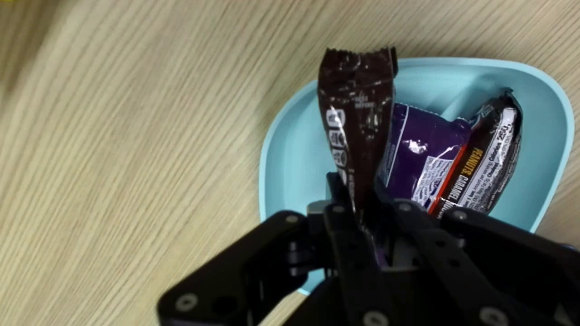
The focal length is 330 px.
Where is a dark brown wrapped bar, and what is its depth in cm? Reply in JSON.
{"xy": [360, 90], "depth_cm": 12.5}
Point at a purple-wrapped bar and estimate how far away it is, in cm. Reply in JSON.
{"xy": [417, 152], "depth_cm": 19.4}
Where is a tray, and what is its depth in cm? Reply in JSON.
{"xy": [287, 158], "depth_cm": 23.2}
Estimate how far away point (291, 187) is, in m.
0.243
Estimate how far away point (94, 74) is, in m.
0.201
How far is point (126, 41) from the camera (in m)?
0.192
